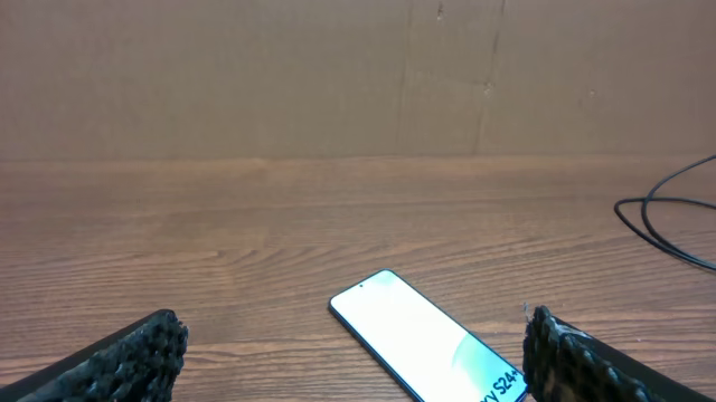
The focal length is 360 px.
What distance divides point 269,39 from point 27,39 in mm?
325

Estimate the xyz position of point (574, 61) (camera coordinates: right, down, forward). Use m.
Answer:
(0.359, -0.234, 0.601)

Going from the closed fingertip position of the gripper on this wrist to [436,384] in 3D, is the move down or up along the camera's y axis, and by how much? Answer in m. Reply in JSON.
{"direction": "down", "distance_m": 0.098}

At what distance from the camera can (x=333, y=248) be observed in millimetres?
405

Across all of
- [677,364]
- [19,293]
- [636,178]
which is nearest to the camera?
[677,364]

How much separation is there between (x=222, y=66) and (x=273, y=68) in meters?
0.075

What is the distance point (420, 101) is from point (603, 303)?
0.392 m

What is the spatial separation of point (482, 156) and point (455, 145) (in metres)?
0.053

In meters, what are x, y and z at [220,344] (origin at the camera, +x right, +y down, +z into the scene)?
(-0.112, 0.116, 0.292)

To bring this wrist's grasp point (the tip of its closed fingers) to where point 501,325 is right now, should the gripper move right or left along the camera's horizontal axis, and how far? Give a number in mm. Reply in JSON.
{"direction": "right", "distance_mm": 126}

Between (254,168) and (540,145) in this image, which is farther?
(540,145)

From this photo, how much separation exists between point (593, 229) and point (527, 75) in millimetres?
286

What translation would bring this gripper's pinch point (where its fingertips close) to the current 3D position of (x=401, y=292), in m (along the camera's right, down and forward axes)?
(0.040, 0.050, 0.242)

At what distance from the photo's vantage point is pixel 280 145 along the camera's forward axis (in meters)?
0.608

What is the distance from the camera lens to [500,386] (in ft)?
0.844

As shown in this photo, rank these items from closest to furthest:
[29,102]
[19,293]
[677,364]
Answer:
[677,364]
[19,293]
[29,102]

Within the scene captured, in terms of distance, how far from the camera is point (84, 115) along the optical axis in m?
0.548

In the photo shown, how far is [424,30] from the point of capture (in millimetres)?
551

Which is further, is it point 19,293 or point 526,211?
point 526,211

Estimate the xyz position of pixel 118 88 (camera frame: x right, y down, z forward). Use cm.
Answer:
(-36.0, -16.9, 53.6)

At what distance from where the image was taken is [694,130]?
68.8cm

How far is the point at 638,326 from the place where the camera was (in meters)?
0.321

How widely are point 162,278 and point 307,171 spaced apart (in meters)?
0.276

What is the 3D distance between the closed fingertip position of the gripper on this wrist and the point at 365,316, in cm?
22.7

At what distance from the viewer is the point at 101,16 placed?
49.2cm

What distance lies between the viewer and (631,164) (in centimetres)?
64.1

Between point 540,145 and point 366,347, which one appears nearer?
point 366,347
